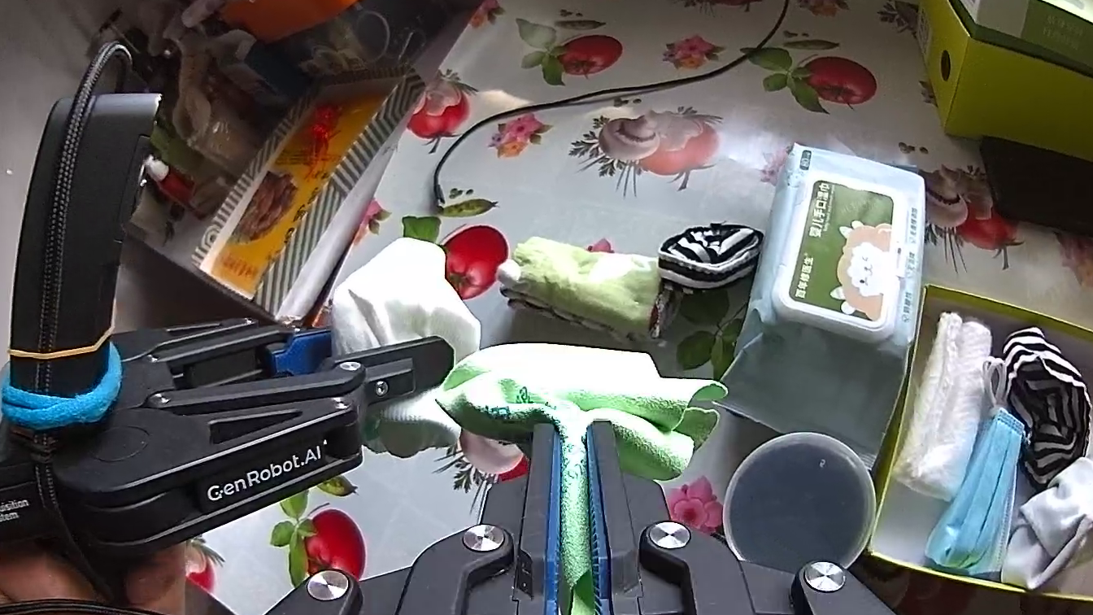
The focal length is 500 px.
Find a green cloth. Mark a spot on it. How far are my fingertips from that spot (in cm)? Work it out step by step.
Where the fingertips would meet: pixel (570, 445), depth ≈ 12.9 cm
Green cloth: pixel (609, 289), depth ≈ 29.4 cm
Ahead = object depth - fingertip depth = 29.4 - 12.9 = 16.5 cm
Right of the fingertips ≈ 2.4 cm
Down from the fingertips ≈ -4.7 cm
Total distance = sqrt(ahead^2 + right^2 + down^2) = sqrt(16.5^2 + 2.4^2 + (-4.7)^2) = 17.3 cm
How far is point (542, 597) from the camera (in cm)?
6.7
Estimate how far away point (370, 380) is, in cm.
15.3
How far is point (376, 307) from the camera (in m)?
0.17
